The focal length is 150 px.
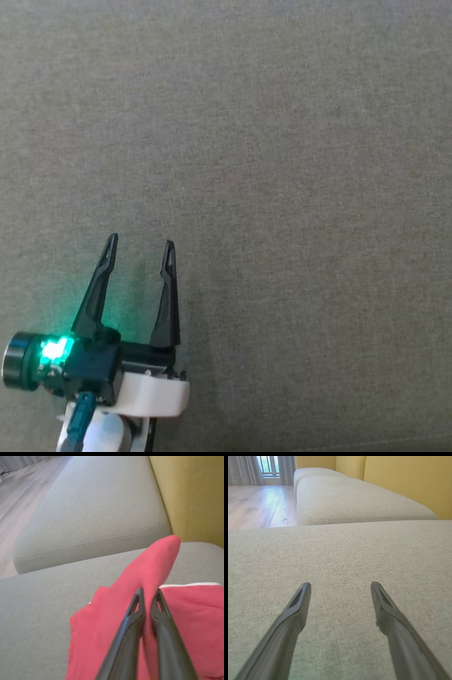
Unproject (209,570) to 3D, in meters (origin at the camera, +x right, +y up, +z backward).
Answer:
(0.186, -0.004, -0.264)

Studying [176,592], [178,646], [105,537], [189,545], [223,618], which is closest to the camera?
[178,646]

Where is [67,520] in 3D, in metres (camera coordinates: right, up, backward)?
(-0.142, 0.156, -0.563)

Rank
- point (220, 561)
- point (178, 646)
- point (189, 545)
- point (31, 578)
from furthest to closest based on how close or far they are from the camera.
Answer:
point (31, 578), point (189, 545), point (220, 561), point (178, 646)

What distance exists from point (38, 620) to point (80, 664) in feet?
0.418

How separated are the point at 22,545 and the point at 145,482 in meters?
0.507

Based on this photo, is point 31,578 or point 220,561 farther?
point 31,578

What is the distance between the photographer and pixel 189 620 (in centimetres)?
18.1

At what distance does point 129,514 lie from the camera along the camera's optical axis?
49.6 centimetres

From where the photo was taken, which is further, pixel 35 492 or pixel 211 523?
pixel 35 492

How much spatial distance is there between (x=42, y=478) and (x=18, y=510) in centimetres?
83.3

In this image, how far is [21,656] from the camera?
0.855 feet

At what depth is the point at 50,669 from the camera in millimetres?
232

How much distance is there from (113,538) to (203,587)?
1.035 ft

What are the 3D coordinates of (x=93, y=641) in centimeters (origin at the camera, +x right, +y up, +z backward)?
(-2.6, -10.3, -21.7)

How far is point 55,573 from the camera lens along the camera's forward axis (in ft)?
1.279

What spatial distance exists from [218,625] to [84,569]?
290 millimetres

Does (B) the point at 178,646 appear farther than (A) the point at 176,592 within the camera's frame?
No

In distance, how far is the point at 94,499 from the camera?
1.963ft

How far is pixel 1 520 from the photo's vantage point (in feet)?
5.922

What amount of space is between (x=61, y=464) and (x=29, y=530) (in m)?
2.578

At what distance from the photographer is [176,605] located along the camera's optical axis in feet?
0.658

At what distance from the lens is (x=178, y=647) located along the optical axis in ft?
0.178
